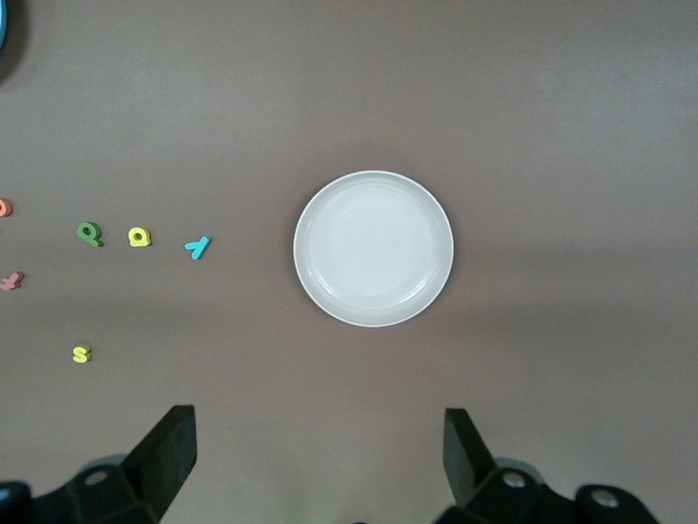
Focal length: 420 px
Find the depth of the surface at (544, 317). 55.8cm
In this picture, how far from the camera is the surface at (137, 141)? 52.8cm
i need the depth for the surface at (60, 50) 50.6cm
